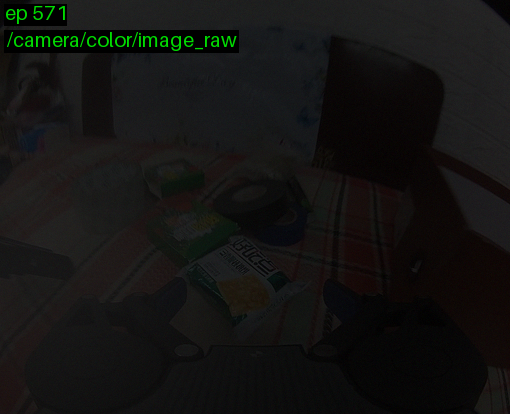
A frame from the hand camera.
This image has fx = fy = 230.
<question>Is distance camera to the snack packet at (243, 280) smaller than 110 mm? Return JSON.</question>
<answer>{"answer": false}</answer>
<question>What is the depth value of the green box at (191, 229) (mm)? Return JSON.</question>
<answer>{"answer_mm": 191}</answer>
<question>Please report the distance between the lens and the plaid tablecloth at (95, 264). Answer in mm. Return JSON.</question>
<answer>{"answer_mm": 165}</answer>
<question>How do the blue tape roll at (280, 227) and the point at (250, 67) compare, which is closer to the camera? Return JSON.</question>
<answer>{"answer": "blue tape roll at (280, 227)"}</answer>
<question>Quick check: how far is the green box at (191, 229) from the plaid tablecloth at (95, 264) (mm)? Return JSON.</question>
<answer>{"answer_mm": 92}</answer>
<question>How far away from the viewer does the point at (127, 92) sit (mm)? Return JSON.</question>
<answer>{"answer_mm": 410}</answer>
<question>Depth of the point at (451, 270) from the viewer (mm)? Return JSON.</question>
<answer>{"answer_mm": 90}</answer>
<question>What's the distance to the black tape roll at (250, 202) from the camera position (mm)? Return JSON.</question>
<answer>{"answer_mm": 215}</answer>
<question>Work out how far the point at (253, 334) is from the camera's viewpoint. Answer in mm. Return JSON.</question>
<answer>{"answer_mm": 142}</answer>
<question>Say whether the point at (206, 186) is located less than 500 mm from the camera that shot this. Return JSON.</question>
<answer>{"answer": true}</answer>
